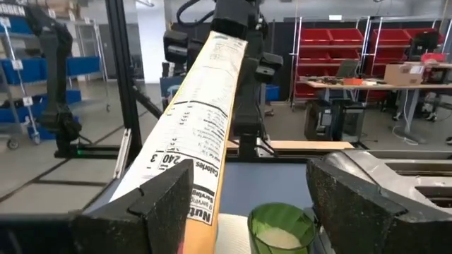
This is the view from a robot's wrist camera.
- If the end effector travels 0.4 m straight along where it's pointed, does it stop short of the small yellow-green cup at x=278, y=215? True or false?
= False
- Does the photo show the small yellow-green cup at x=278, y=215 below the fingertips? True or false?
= True
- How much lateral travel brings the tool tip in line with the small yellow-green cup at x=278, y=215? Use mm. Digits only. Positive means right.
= 66
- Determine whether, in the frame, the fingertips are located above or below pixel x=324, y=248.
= Above
